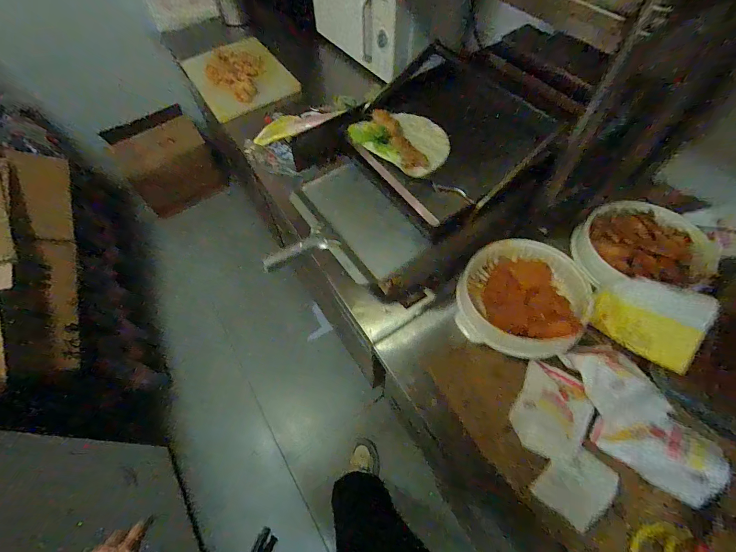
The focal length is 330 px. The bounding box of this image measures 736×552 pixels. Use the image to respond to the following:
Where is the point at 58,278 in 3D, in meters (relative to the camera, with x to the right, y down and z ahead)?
(-0.883, 0.007, 0.948)

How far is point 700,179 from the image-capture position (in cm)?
70.9

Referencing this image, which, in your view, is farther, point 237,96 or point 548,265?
point 237,96

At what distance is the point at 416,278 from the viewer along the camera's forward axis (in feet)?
2.261

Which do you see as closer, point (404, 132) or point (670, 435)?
point (670, 435)

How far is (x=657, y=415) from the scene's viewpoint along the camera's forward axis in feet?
1.552

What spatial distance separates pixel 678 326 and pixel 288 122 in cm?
93.1

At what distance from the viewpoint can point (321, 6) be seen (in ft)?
3.674

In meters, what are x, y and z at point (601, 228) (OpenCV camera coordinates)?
(0.454, -0.092, 0.647)

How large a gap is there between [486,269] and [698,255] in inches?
14.45

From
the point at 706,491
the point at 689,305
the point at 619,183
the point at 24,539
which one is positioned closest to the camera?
the point at 706,491

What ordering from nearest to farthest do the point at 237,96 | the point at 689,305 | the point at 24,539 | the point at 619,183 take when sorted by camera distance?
the point at 689,305 < the point at 24,539 < the point at 619,183 < the point at 237,96

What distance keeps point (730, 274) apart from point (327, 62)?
1306 millimetres

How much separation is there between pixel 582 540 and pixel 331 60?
56.09 inches

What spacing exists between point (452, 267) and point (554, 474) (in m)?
0.375

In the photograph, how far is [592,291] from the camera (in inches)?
22.11

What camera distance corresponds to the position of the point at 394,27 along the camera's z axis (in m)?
0.939

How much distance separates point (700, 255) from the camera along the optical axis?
60.2 cm

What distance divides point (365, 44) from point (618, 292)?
0.977 meters

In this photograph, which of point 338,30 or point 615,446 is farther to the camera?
point 338,30

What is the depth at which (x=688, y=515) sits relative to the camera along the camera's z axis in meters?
0.454

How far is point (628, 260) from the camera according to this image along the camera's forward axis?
1.919 feet

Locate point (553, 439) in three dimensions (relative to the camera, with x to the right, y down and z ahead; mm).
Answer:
(272, 240, 487)
